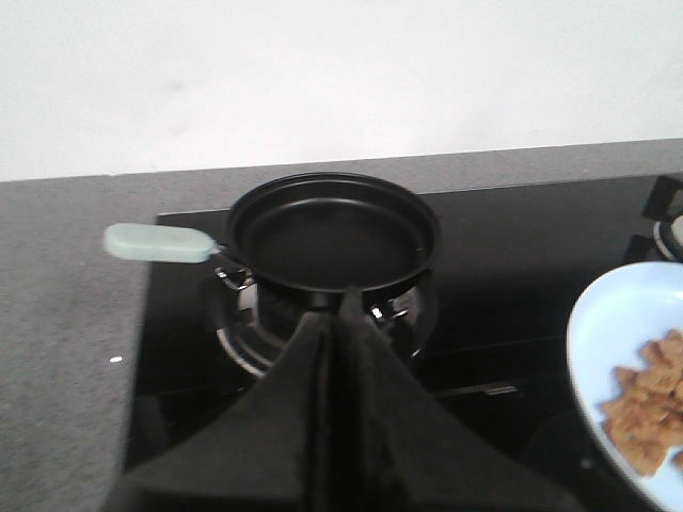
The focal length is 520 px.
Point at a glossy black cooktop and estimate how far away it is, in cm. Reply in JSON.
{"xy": [489, 320], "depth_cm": 43.7}
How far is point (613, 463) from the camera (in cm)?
28.8
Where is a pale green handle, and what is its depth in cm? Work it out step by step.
Location: (143, 242)
Edge pixels: (103, 239), (217, 247)
Span in pixels = √((217 − 103)² + (247 − 239)²) = 114 px
Physical span ≈ 6.7 cm
Distance = focal length × physical span / span in pixels = 520 × 6.7 / 114 = 30.6 cm
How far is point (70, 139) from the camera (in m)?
0.59
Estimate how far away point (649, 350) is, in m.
0.33
